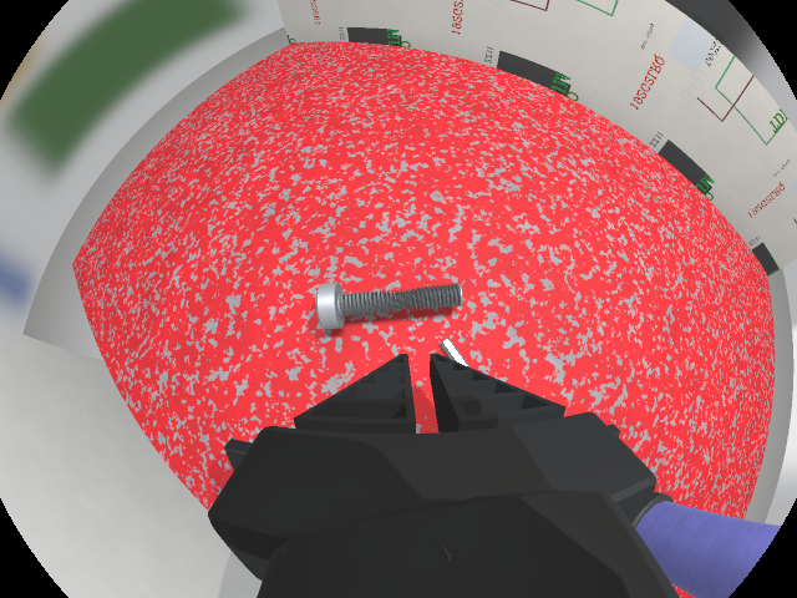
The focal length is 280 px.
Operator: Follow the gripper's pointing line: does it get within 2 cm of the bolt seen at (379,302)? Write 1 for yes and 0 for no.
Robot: 0
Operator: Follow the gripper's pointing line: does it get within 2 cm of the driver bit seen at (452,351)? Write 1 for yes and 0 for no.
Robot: 0
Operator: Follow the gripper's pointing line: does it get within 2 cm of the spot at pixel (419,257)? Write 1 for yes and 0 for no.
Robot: 0
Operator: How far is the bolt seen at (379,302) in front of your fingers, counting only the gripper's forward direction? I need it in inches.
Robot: 3.1 in
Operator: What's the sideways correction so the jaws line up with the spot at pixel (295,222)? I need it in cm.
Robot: 12.2 cm left
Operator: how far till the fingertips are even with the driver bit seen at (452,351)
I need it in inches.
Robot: 2.9 in
